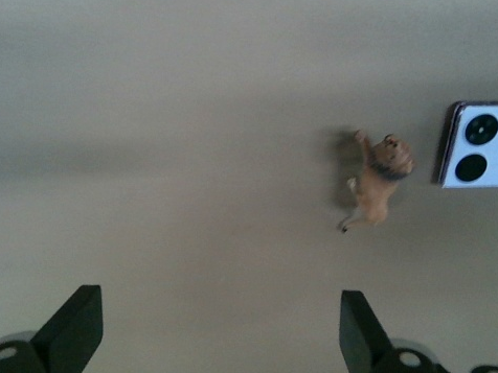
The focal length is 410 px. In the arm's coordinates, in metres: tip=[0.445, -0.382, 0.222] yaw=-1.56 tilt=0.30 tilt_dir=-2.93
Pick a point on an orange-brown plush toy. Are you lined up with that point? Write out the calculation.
Orange-brown plush toy: at (388, 161)
Going straight down, the gripper lands at: (219, 136)
Error right in the picture ≈ 0.133 m
Error up in the picture ≈ -0.004 m
Picture right, in the arm's axes = (cos(yaw), sin(yaw)) = (cos(-1.56), sin(-1.56)) = (0.011, -1.000)
Picture up, in the arm's axes = (-sin(yaw), cos(yaw)) = (1.000, 0.011)
Move = error right × picture right + error up × picture up = 0.133 × (0.011, -1.000) + (-0.004) × (1.000, 0.011) = (-0.003, -0.133) m
Goal = tip + move = (0.445, -0.382) + (-0.003, -0.133) = (0.442, -0.515) m
Length of the move = √((-0.003)² + (-0.133)²) = 0.133 m
Lined up (within 0.02 m)? 0.133 ≥ 0.02, so no
